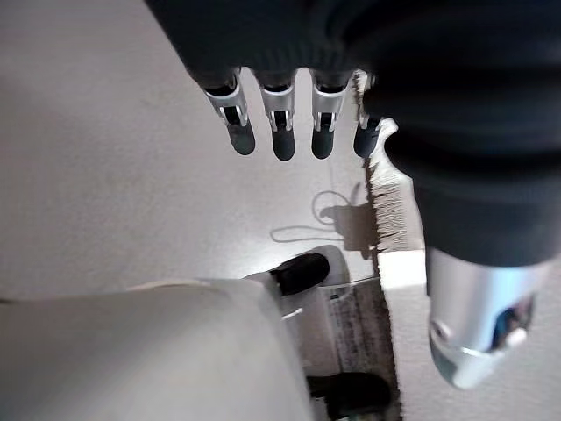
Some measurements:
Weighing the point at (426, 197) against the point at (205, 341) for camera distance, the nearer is the point at (426, 197).
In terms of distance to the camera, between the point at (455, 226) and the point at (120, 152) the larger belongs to the point at (120, 152).
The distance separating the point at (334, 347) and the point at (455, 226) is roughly twenty-three inches.
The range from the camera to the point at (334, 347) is twenty-three inches.
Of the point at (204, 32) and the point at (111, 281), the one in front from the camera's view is the point at (204, 32).
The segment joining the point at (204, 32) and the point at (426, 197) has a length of three inches.
